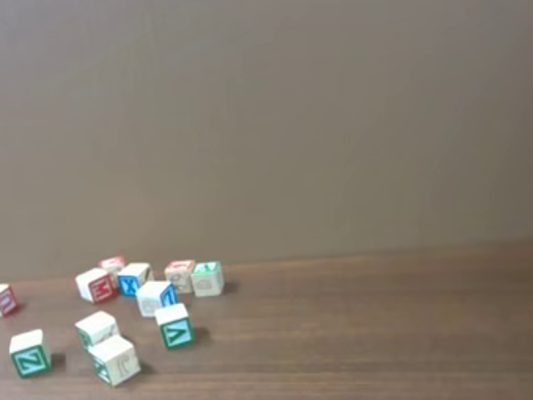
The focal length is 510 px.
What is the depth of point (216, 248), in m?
0.67
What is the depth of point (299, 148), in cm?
59.6
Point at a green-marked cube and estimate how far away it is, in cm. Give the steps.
Location: (29, 351)
Edges: (23, 333), (35, 374)
Size in the image = sqrt((35 - 23)^2 + (374 - 333)^2) = 43 px
Real size: about 4.2 cm
Distance from the camera = focal length * real size / size in the image = 510 * 4.2 / 43 = 49.8 cm
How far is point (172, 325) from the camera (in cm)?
49.9
